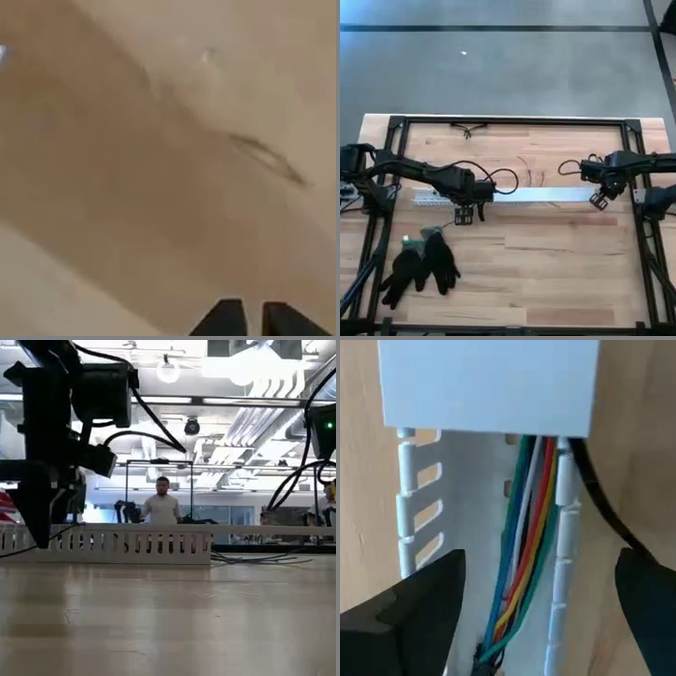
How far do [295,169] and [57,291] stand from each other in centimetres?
6.1

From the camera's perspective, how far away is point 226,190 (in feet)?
0.427

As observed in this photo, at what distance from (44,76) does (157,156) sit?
2.8cm

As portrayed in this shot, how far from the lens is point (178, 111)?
123 mm

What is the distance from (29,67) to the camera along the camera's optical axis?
0.115 metres

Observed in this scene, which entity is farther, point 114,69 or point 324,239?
point 324,239

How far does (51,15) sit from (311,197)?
0.068 metres

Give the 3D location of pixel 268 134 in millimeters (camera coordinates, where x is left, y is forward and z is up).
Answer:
(-22, 127, 7)

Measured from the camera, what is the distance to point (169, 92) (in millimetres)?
121

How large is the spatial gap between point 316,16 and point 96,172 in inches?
2.17

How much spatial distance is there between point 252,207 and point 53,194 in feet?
0.144

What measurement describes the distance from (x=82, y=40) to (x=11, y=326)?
66 mm

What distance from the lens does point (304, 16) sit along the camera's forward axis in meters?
0.120

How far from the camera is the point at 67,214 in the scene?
0.126 meters

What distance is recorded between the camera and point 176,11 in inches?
4.57

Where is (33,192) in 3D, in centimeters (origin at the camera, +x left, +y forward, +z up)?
(2.8, 12.3, -0.5)

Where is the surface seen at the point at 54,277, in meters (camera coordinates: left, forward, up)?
(0.025, 0.131, -0.025)

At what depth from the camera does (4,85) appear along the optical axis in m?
0.116

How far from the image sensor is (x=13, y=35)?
0.113 m
